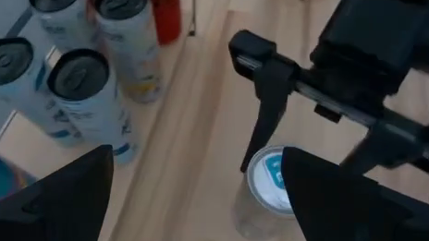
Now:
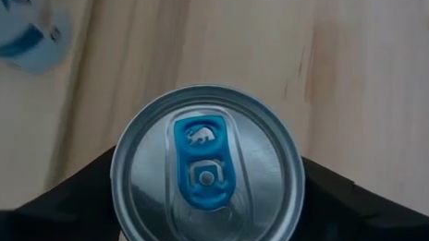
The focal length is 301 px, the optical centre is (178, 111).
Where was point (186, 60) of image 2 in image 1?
[205, 168]
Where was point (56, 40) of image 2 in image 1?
[134, 149]
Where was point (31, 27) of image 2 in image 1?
[127, 143]
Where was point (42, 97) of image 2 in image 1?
[118, 180]
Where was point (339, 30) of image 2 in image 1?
hidden
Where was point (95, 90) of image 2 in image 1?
[146, 180]
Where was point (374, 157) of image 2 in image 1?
out of view
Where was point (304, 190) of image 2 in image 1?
on the gripper
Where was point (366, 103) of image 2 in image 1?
hidden
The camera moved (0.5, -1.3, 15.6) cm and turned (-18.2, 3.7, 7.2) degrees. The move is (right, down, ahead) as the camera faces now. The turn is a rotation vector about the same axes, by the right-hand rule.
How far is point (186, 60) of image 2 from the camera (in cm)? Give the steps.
In image 1: (205, 168)
Lens distortion: small
Corrected for the turn = (205, 168) rotated by (18.2, -3.7, -7.2) degrees = (186, 69)
Shift in y = 69 - 60 = 9 px, too small to triangulate
Depth: about 26.0 cm
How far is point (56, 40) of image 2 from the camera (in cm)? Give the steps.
In image 1: (134, 149)
Lens distortion: small
Corrected for the turn = (134, 149) rotated by (18.2, -3.7, -7.2) degrees = (113, 59)
Shift in x = 113 - 56 = 57 px
Pixels from centre = 113 - 178 = -65 px
Depth = (focal length * move right - pixels from centre * move ahead) / shift = (301 * 0.5 - (-65) * 15.6) / 57 = (150.5 - (-1014)) / 57 = 1164.5 / 57 = 20.4 cm
